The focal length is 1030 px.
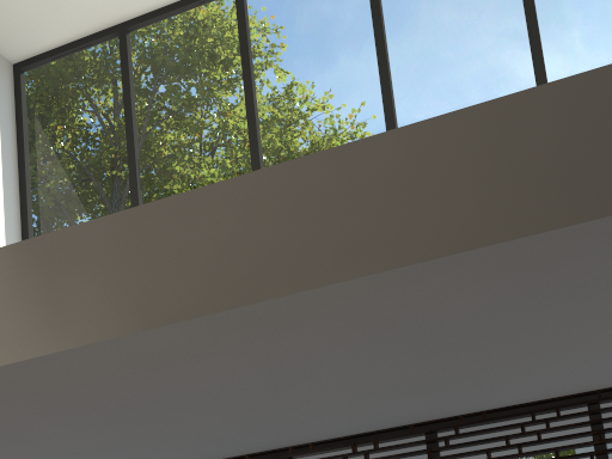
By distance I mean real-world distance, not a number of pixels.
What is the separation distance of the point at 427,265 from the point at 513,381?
5.65 ft

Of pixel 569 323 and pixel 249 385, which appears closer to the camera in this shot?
pixel 569 323

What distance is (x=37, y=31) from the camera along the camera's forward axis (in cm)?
743

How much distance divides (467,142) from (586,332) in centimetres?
127

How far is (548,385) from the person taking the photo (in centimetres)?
520

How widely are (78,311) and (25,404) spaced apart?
83 centimetres

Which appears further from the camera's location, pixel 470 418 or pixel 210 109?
pixel 210 109

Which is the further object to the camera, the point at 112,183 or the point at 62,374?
the point at 112,183

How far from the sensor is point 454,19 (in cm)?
656

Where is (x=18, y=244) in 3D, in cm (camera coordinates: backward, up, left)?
(-419, -6, 116)

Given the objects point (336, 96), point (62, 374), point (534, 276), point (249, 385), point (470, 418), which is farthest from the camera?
point (336, 96)

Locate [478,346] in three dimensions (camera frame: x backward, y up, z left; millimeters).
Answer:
(-4467, -496, -739)

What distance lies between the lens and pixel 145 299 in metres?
3.88

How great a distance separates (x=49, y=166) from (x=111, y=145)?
1.64ft

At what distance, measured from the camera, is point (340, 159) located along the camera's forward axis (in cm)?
379

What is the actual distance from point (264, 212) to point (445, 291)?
0.71 metres

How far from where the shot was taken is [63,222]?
7114mm

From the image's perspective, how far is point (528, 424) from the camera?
17.9 feet

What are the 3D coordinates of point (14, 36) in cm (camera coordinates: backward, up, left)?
(-745, 129, 200)

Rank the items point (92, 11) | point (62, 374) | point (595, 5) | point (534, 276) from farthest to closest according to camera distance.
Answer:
point (92, 11) > point (595, 5) > point (62, 374) > point (534, 276)

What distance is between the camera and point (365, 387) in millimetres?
4885

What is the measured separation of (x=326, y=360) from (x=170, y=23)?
3.62 m

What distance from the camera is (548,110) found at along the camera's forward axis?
3575mm
